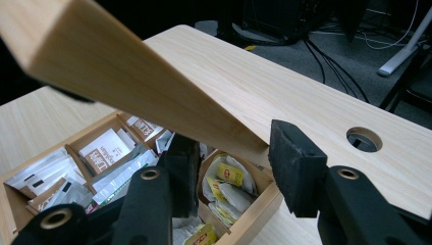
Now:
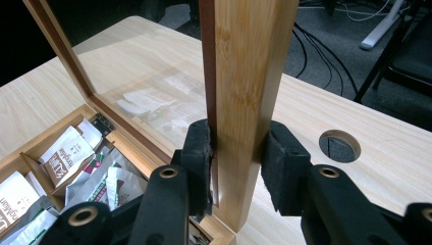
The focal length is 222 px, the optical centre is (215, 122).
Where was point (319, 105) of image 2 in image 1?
[346, 107]
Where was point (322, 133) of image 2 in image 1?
[349, 128]
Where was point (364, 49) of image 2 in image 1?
[381, 75]
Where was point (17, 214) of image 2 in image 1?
[113, 159]
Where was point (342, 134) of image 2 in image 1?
[366, 131]
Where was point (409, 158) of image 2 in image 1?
[424, 153]
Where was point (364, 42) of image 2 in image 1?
[381, 69]
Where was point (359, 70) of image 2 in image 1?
[375, 95]
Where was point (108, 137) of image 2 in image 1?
hidden
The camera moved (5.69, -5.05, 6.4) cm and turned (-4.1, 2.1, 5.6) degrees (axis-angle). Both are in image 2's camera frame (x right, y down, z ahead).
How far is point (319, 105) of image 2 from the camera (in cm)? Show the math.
Same point in image 1: (346, 107)
Lens distortion: small
With the camera's turn undone = (346, 107) rotated by (4.1, -2.1, -5.6) degrees = (334, 79)
Parallax in y = 79 − 105 = -26 px
Pixels from centre = 79 − 122 = -43 px
Depth = (focal length × move down − pixels from centre × move ahead) / parallax = (222 × (-5.05) − (-43) × 6.4) / (-26) = (-1121.1 − (-275.2)) / (-26) = -845.9 / (-26) = 32.5 cm
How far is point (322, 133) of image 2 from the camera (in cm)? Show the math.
Same point in image 1: (349, 128)
Lens distortion: small
With the camera's turn undone = (349, 128) rotated by (4.1, -2.1, -5.6) degrees = (338, 100)
Parallax in y = 100 − 133 = -33 px
Pixels from centre = 100 − 122 = -22 px
Depth = (focal length × move down − pixels from centre × move ahead) / parallax = (222 × (-5.05) − (-22) × 6.4) / (-33) = (-1121.1 − (-140.8)) / (-33) = -980.3 / (-33) = 29.7 cm
